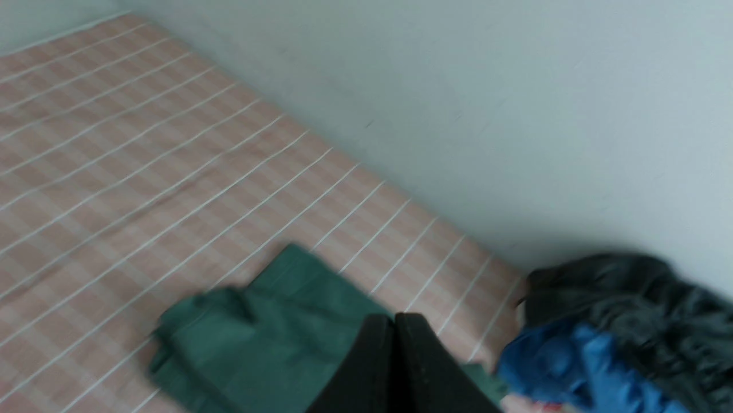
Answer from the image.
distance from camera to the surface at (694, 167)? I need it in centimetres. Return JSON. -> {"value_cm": 51.6}
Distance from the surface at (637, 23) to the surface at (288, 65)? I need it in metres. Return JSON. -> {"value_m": 0.487}
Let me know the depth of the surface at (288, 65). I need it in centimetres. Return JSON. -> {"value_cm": 77.9}
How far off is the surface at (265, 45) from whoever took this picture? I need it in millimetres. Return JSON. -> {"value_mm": 781}
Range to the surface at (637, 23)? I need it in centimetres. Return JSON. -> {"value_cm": 45.8}
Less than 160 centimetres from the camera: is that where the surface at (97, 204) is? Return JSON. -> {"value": true}
